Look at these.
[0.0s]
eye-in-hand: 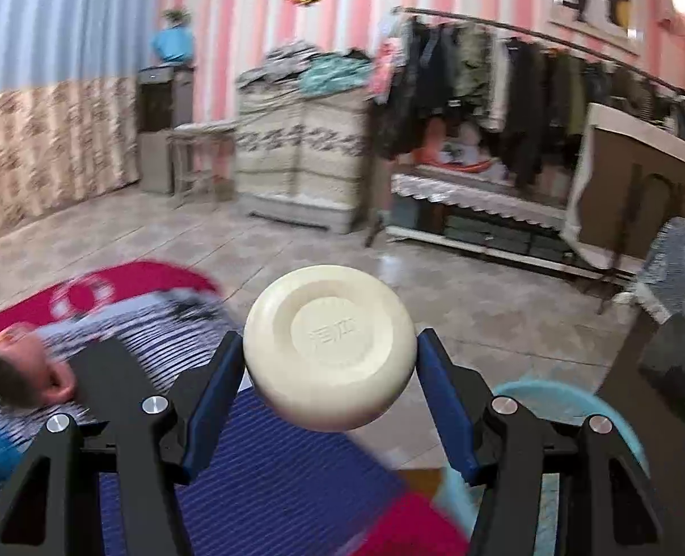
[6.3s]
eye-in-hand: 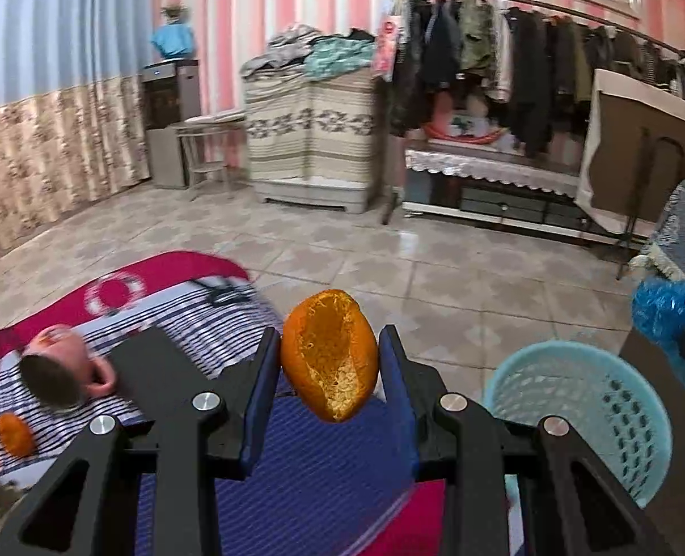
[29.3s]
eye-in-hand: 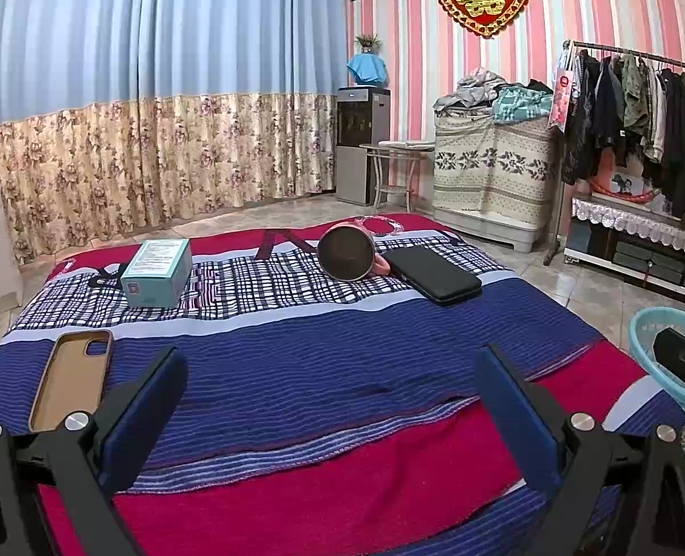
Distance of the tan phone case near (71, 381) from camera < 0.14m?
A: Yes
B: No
B
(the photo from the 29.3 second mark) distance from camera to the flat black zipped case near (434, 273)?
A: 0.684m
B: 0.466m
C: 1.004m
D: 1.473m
B
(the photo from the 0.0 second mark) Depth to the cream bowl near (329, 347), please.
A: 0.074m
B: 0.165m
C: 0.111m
C
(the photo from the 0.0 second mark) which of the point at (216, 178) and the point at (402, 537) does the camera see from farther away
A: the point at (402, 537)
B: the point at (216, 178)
B
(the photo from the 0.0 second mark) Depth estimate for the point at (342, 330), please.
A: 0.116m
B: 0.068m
A
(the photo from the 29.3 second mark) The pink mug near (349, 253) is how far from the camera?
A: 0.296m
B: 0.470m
B
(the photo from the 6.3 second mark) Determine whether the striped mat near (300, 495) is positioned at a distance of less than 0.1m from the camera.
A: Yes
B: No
B
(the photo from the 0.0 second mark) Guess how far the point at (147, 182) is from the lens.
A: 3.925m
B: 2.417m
B
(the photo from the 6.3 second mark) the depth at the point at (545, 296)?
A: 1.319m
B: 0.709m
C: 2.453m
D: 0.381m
A
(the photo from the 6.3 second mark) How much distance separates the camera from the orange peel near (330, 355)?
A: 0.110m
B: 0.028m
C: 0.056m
A
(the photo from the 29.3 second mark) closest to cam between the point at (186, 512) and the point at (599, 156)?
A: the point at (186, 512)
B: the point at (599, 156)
A
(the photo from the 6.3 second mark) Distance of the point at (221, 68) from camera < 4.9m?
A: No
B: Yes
B
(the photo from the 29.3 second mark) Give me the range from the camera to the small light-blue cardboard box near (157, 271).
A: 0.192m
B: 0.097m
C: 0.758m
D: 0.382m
D
